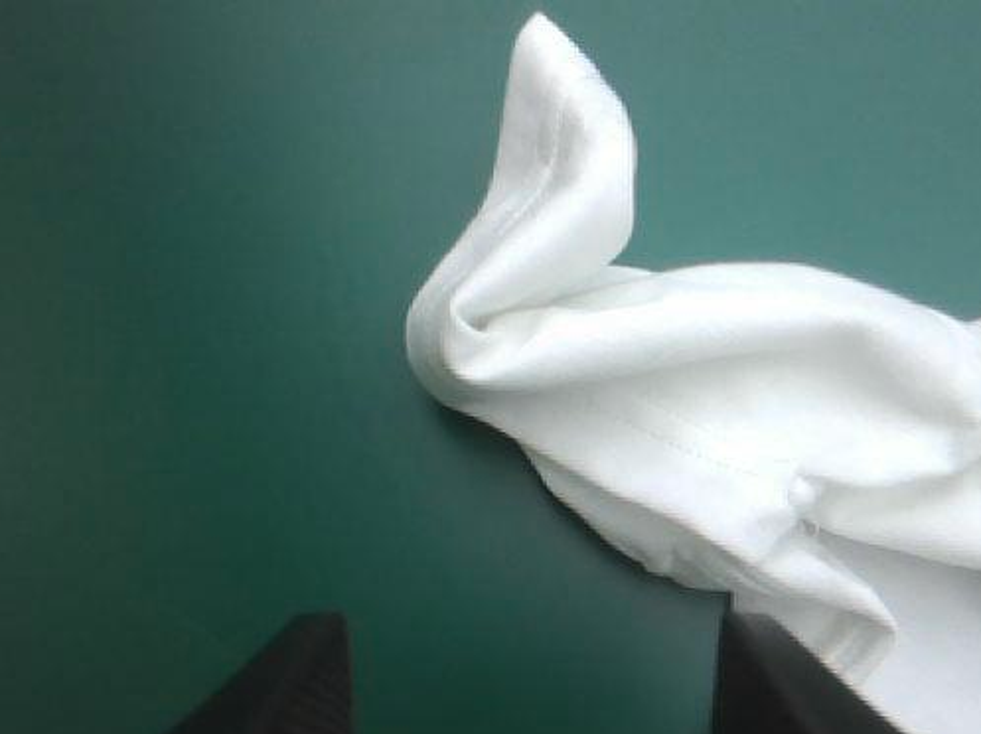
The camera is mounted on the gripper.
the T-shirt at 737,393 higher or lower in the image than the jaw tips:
higher
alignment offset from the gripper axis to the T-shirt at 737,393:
1.7 in right / 0.1 in up
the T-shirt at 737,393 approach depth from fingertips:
3.8 in
